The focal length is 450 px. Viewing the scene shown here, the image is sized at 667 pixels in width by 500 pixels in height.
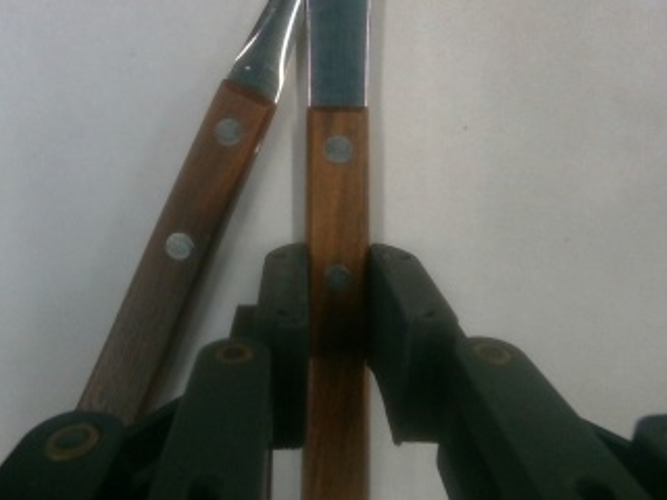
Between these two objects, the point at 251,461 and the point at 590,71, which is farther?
the point at 590,71

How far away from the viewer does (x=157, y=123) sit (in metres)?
0.10

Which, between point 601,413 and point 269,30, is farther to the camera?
point 601,413

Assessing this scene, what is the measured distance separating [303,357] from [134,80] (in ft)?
0.26

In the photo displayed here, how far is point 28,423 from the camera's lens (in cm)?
10.6

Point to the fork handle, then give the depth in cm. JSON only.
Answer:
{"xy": [180, 251], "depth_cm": 10.1}

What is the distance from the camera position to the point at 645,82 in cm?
11.6

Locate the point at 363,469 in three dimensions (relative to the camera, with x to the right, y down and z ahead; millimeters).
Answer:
(6, 43, 88)

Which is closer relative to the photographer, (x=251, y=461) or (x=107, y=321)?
(x=251, y=461)

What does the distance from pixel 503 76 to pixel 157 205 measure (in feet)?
0.29

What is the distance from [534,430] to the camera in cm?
5.4

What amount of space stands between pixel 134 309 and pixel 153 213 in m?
0.02

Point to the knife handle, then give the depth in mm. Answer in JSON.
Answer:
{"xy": [336, 198], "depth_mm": 88}

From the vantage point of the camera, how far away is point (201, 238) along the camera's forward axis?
0.333ft

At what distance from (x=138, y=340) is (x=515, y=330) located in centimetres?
9.2

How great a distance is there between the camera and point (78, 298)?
0.345ft

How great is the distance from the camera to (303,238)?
0.351 ft

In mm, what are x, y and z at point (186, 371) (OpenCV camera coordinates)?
(-33, 28, 100)

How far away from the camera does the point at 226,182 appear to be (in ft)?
0.33
